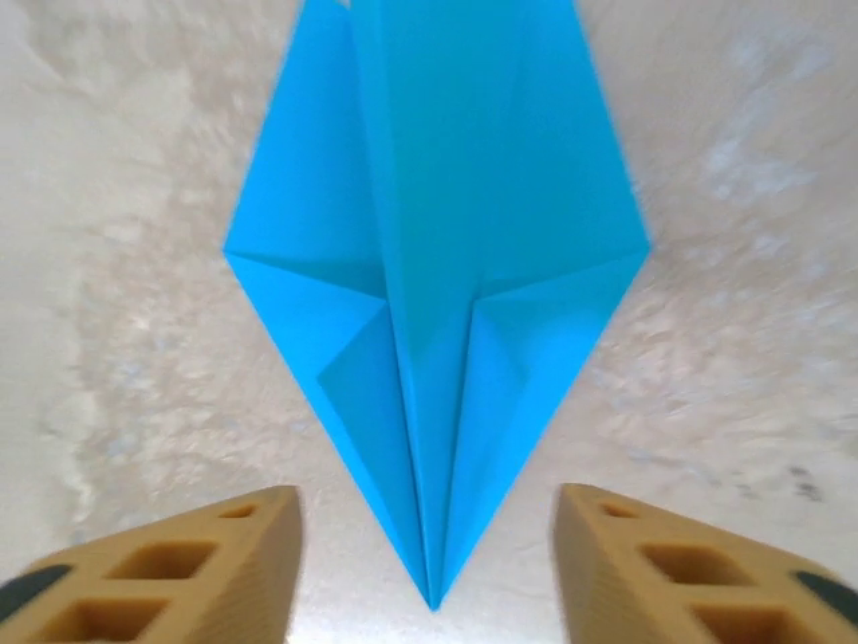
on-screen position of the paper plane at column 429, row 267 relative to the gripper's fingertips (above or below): above
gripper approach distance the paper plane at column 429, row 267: 7.4 centimeters
